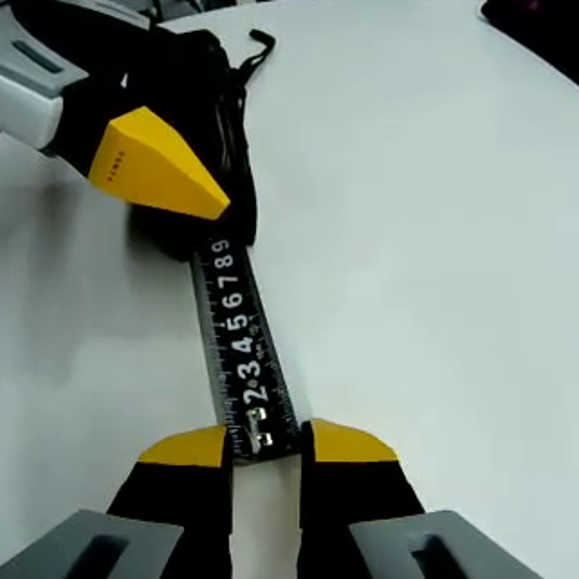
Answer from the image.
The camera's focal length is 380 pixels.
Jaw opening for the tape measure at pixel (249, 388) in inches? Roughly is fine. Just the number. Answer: 1
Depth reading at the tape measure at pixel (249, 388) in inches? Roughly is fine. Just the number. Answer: 4
